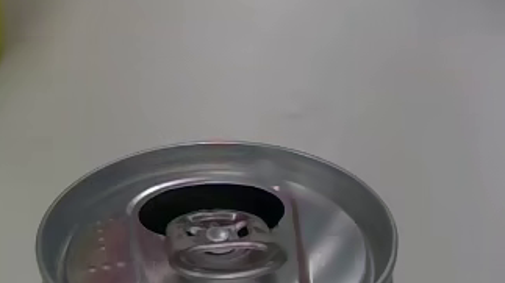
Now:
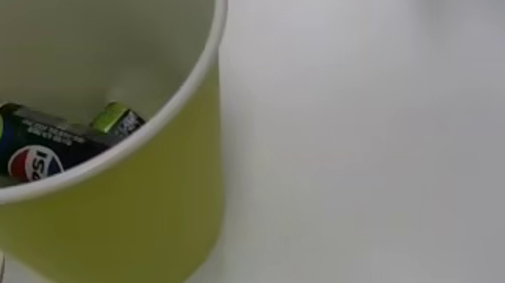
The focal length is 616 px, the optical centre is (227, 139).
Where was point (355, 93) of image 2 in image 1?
out of view
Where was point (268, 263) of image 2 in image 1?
[24, 139]
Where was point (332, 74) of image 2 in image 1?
out of view
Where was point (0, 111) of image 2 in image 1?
out of view
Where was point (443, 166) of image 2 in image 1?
[295, 91]
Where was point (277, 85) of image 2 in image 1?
out of view
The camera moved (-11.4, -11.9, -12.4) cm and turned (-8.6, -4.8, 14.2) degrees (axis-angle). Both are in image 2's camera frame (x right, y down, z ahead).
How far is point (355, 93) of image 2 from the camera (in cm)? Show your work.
In image 1: out of view, so can't triangulate
Depth: about 53.2 cm
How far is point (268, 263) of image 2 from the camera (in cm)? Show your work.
In image 1: (24, 139)
Lens distortion: small
Without the rotation = (24, 139) rotated by (8.6, 4.8, -14.2) degrees = (73, 91)
Parallax in x = 73 - 268 = -195 px
Pixels from centre = 73 - 227 = -154 px
Depth = (focal length * move right - pixels from centre * move ahead) / parallax = (616 * (-11.4) - (-154) * (-12.4)) / (-195) = (-7022.4 - 1909.6) / (-195) = -8932 / (-195) = 45.8 cm
